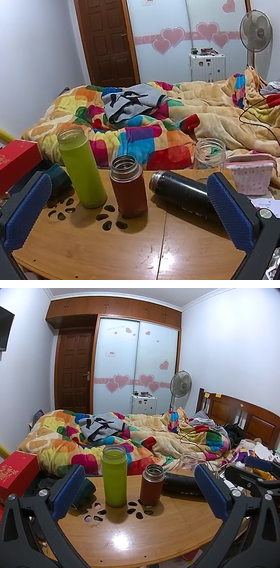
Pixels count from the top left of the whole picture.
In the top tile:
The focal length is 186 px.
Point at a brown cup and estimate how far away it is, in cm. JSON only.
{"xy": [128, 187], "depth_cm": 30.9}
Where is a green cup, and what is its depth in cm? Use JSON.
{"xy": [81, 168], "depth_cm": 34.2}
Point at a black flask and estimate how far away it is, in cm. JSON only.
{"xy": [184, 194], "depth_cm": 31.8}
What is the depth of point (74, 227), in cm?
33.8
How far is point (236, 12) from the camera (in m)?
1.64
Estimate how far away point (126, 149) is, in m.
0.68
